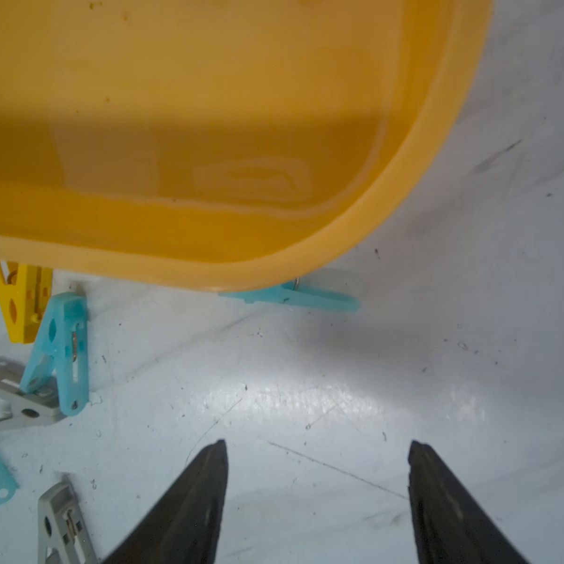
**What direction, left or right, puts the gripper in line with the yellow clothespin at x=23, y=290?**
Left.

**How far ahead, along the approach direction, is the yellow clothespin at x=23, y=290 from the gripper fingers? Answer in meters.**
About 0.066 meters.

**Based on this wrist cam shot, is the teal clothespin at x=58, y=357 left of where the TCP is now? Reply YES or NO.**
YES.

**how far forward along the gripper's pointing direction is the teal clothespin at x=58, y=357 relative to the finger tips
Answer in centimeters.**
About 5.4 centimeters.

